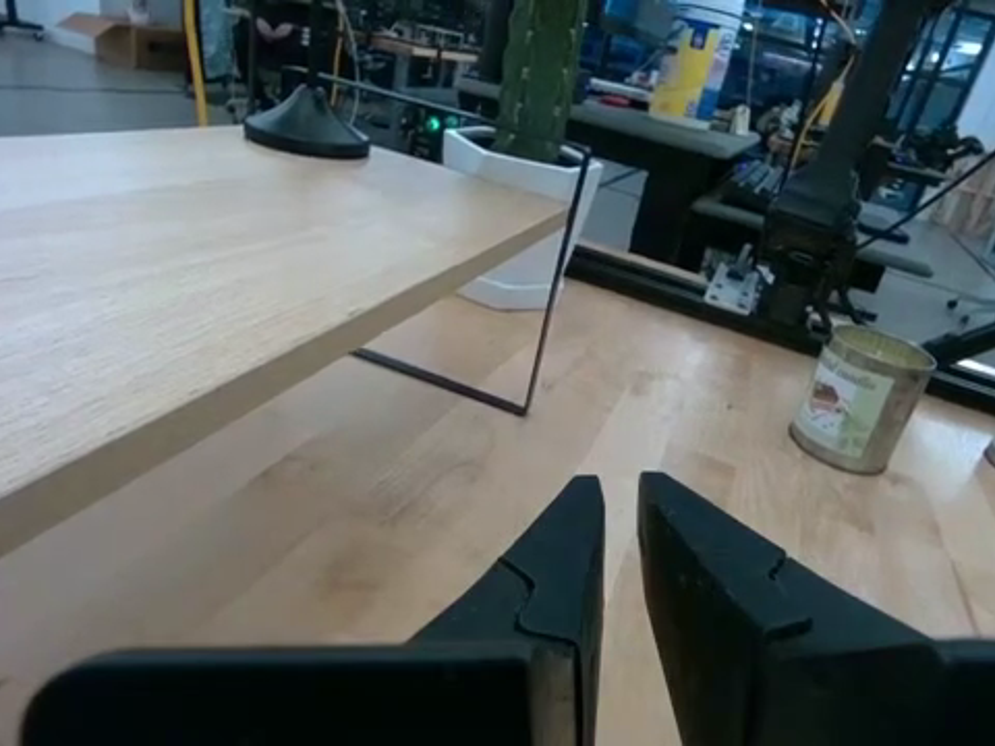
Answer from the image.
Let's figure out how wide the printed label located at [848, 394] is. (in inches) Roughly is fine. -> Approx. 2 inches.
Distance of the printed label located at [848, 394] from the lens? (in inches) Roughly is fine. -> Approx. 19 inches.
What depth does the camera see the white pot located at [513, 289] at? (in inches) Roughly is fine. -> Approx. 24 inches.
